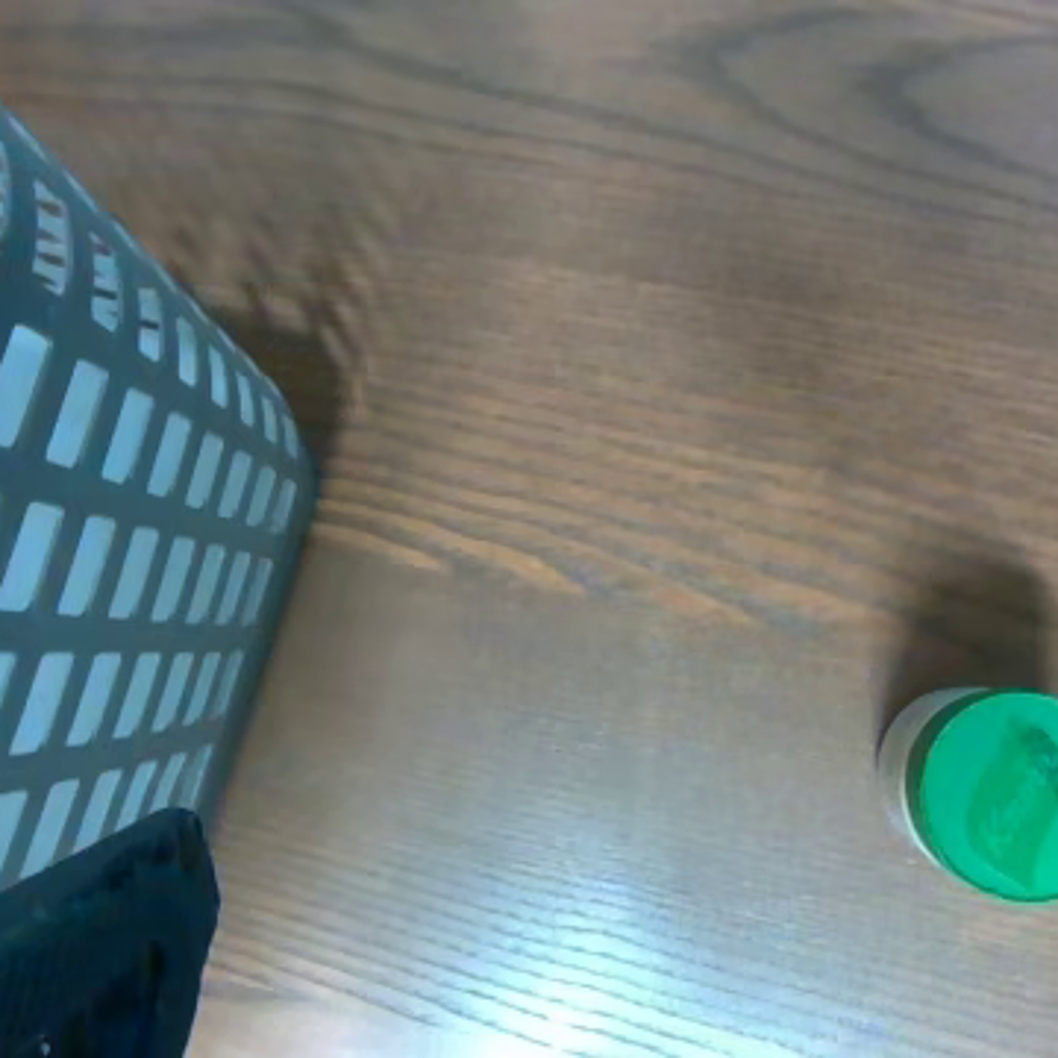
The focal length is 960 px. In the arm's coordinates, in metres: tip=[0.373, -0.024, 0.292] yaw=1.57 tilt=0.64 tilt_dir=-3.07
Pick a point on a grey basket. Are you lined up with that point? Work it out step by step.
Grey basket: pixel (13, 504)
Where the gripper would land if it went straight down: (686, 747)
Offset right in the picture ≈ -0.146 m
Offset up in the picture ≈ 0.057 m
Picture right, in the arm's axes = (cos(yaw), sin(yaw)) = (cos(1.57), sin(1.57)) = (0.001, 1.000)
Picture up, in the arm's axes = (-sin(yaw), cos(yaw)) = (-1.000, 0.001)
Move = offset right × picture right + offset up × picture up = -0.146 × (0.001, 1.000) + 0.057 × (-1.000, 0.001) = (-0.057, -0.146) m
Target = tip + move = (0.373, -0.024) + (-0.057, -0.146) = (0.316, -0.170) m
Length of the move = √((-0.057)² + (-0.146)²) = 0.157 m
Lined up (within 0.02 m)? 0.157 ≥ 0.02, so no
